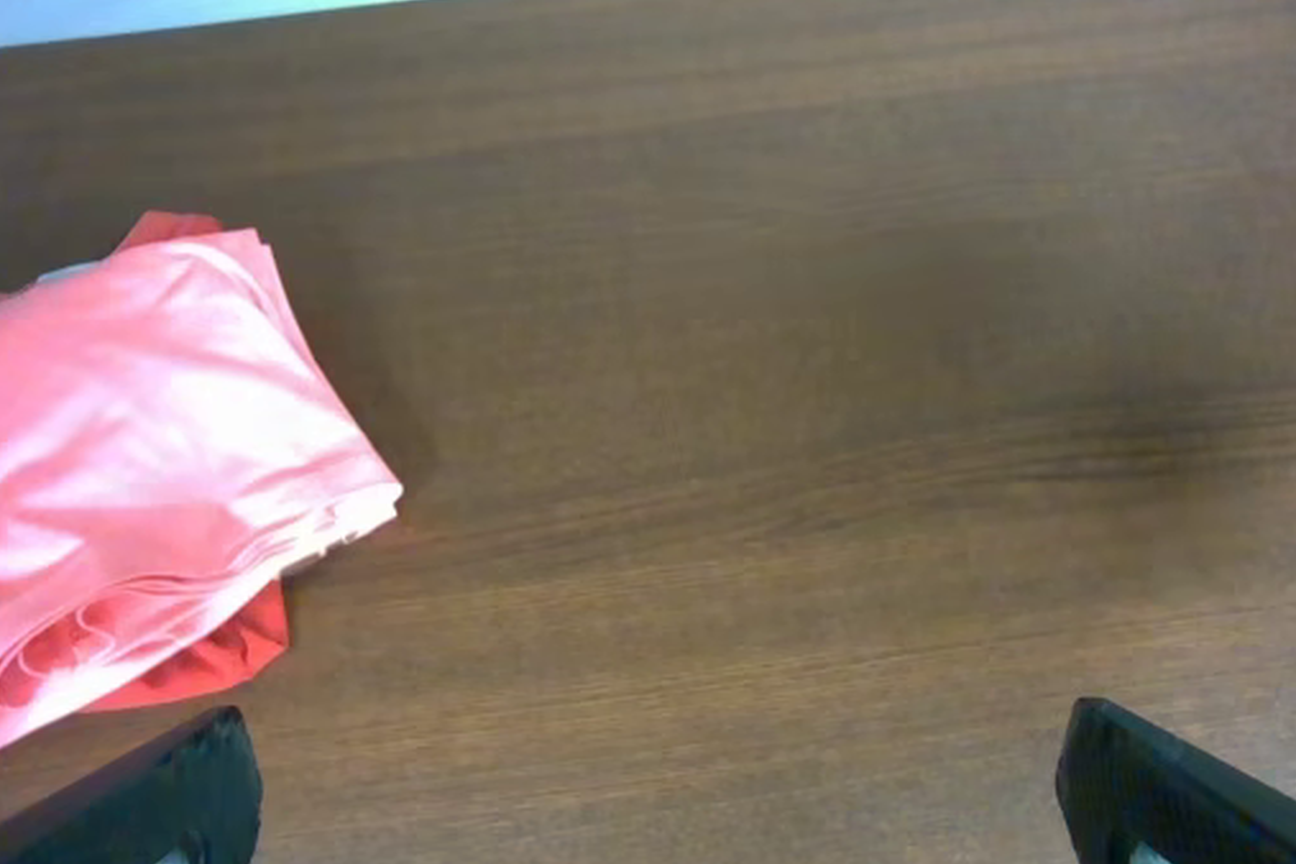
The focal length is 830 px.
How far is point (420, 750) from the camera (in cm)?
34.7
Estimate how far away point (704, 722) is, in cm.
35.1
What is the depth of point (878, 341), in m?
0.434
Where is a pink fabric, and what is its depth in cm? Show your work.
Location: (108, 453)
Edge pixels: (4, 296), (150, 700)
Span in pixels = √((150 − 4)² + (700 − 296)²) = 430 px
Actual span ≈ 18.3 cm
Depth = focal length × actual span ÷ span in pixels = 830 × 18.3 ÷ 430 = 35.3 cm
